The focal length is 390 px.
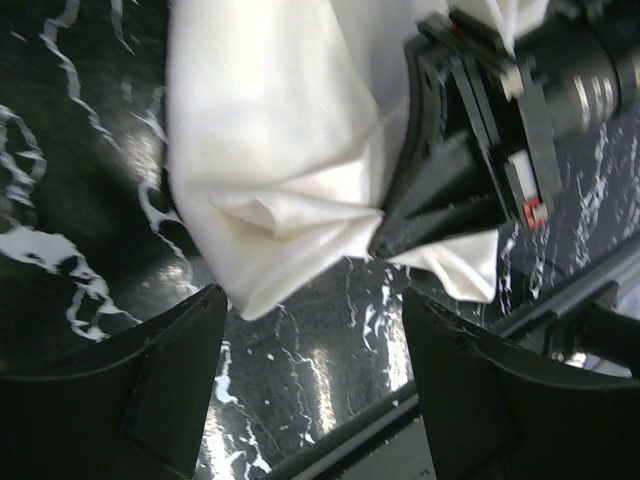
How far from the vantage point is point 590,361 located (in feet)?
1.665

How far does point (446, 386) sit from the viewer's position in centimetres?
9.9

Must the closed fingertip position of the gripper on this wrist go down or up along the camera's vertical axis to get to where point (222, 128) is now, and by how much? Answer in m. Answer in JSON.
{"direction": "up", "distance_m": 0.070}

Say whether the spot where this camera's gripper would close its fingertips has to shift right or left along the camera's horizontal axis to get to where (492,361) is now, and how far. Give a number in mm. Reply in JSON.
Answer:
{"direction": "right", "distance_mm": 36}

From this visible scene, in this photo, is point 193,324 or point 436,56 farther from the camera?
point 436,56

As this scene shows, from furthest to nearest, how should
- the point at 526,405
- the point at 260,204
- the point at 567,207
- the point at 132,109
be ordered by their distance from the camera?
the point at 567,207
the point at 260,204
the point at 132,109
the point at 526,405

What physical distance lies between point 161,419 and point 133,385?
18 mm

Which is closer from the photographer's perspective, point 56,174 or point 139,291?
point 56,174

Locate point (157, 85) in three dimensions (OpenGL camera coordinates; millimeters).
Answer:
(-68, 66, -160)

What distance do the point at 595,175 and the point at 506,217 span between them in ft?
1.074

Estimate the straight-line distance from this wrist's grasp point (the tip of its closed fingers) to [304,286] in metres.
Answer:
0.082

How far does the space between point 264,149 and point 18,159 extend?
0.096 m

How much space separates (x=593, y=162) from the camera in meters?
0.434

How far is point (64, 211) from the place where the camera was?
151 millimetres

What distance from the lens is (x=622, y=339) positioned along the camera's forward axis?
45.6 cm

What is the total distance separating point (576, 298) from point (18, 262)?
566 millimetres

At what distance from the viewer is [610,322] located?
0.474 metres

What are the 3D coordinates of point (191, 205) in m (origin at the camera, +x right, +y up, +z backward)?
(-0.058, 0.017, -0.172)

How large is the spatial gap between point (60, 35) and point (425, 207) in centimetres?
18.0

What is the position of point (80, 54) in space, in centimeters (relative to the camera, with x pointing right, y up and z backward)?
(-8.9, 7.0, -14.3)

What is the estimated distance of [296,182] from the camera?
0.644 feet

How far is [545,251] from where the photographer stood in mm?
411

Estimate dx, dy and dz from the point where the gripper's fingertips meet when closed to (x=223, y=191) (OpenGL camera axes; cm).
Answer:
(-4.3, 4.3, -2.9)

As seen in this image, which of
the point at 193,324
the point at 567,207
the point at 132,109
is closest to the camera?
the point at 193,324

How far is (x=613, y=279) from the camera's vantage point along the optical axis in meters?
0.559
